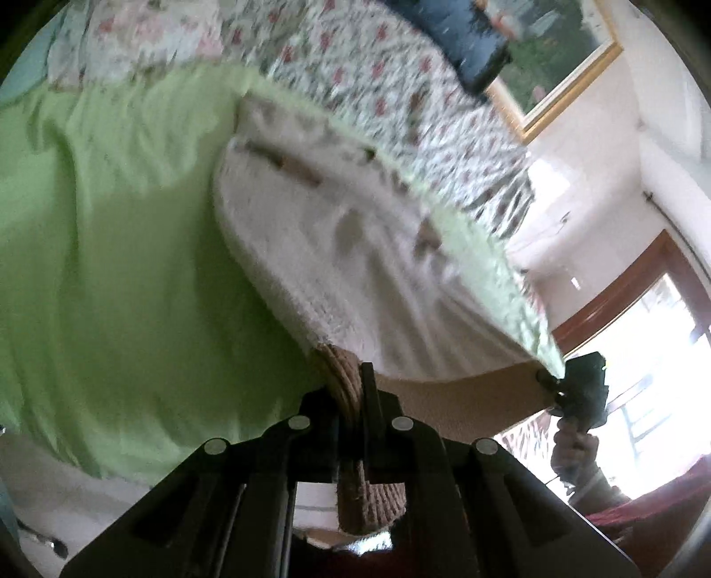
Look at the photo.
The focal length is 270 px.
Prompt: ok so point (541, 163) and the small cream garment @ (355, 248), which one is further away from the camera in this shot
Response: Point (541, 163) is further away.

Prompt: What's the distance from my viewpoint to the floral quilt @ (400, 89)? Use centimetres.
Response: Somewhere near 55.1 cm.

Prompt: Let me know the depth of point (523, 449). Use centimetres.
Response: It's roughly 123.6 cm from the lens.

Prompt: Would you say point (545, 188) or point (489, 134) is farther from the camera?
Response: Point (545, 188) is more distant.

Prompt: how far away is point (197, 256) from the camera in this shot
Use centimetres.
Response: I'd say 18.9 cm.

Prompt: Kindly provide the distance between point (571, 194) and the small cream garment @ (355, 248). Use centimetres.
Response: 169.4 cm

